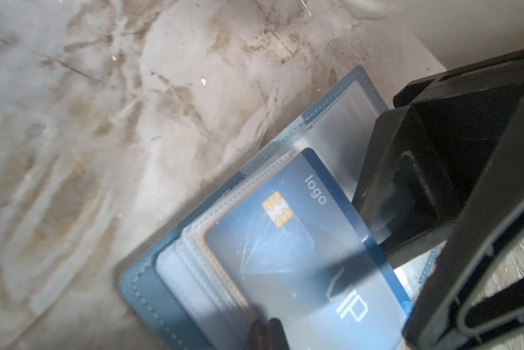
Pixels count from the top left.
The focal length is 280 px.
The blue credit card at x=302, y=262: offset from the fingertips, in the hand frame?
Should be 0.5 inches right, 0.6 inches up and 0.6 inches forward.
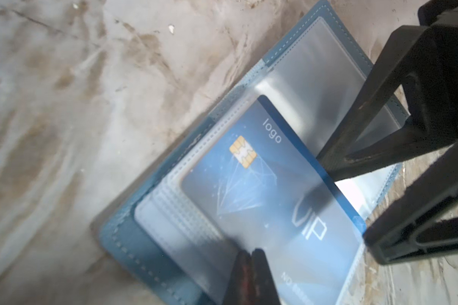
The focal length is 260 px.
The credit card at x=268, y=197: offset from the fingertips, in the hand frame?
Should be 0.3 inches right, 0.6 inches up and 0.7 inches forward.
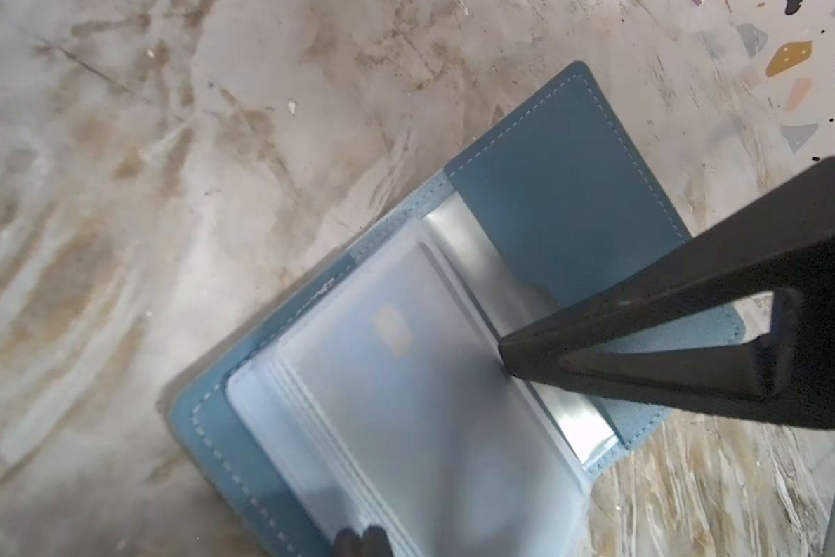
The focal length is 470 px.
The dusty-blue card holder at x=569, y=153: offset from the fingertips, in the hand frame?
Should be 2.5 inches right, 2.2 inches up and 3.3 inches forward.
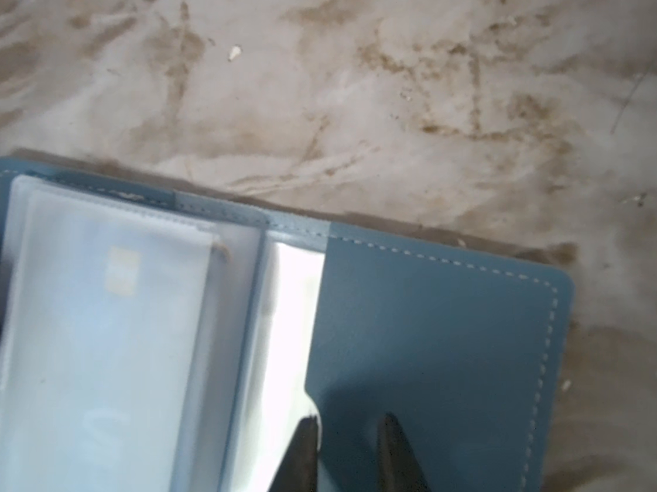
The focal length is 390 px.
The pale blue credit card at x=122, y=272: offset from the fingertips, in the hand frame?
Should be 2.3 inches left, 1.2 inches up and 0.9 inches forward.
